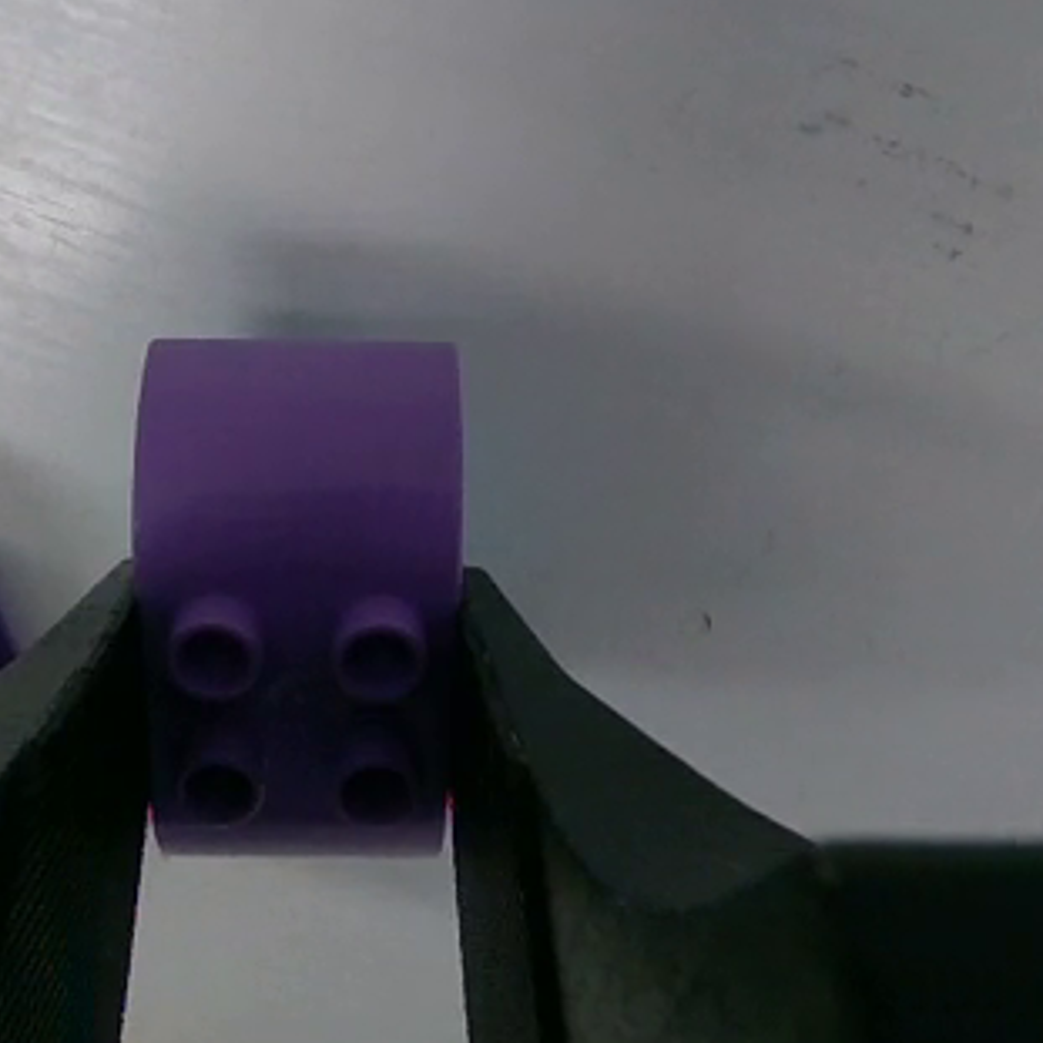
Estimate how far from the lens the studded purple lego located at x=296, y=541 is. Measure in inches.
About 4.7 in.
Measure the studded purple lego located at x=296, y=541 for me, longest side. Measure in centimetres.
About 5.0 cm.
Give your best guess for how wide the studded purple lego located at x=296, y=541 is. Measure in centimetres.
About 3.0 cm.
